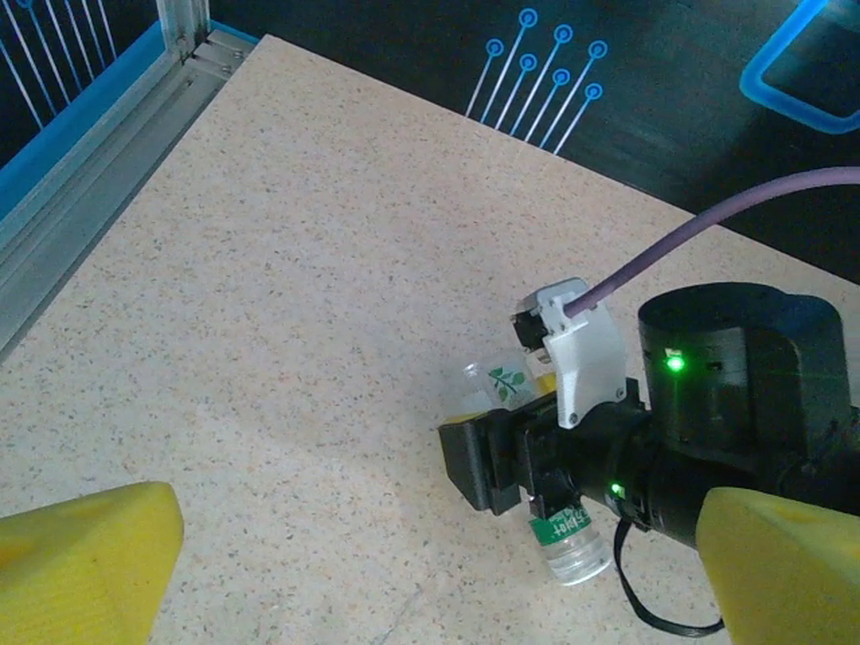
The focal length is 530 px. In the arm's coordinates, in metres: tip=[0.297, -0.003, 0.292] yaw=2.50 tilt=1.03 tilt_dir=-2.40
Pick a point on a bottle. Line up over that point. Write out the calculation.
Bottle: pixel (574, 547)
Spot straight below the gripper: (300, 593)
Gap right in the picture ≈ 0.171 m
Gap up in the picture ≈ 0.029 m
Picture right, in the arm's axes = (cos(yaw), sin(yaw)) = (cos(2.50), sin(2.50)) = (-0.801, 0.598)
Picture up, in the arm's axes = (-sin(yaw), cos(yaw)) = (-0.598, -0.801)
Move = gap right × picture right + gap up × picture up = 0.171 × (-0.801, 0.598) + 0.029 × (-0.598, -0.801) = (-0.154, 0.079) m
New position = tip + move = (0.297, -0.003) + (-0.154, 0.079) = (0.143, 0.076) m
Distance to move = √((-0.154)² + 0.079²) = 0.173 m
Lined up to begin with (within 0.02 m)? 0.173 ≥ 0.02, so no
